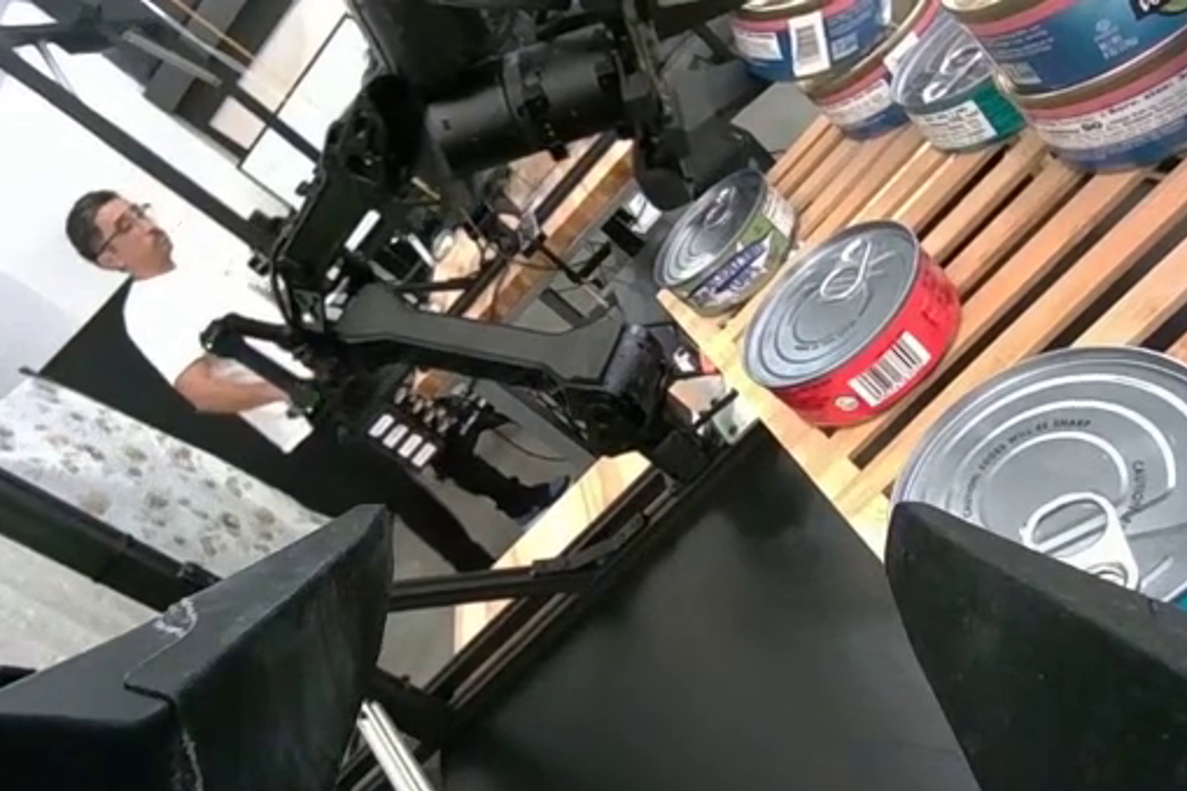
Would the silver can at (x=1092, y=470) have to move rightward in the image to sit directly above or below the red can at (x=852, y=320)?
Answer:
no
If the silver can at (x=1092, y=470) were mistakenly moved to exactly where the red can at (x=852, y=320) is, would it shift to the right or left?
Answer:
left
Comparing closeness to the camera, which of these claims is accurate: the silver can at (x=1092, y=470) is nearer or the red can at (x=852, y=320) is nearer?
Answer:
the silver can is nearer
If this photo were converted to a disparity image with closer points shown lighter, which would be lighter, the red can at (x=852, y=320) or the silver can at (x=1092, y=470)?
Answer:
the silver can
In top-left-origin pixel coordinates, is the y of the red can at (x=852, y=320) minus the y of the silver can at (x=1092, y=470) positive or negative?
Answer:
negative
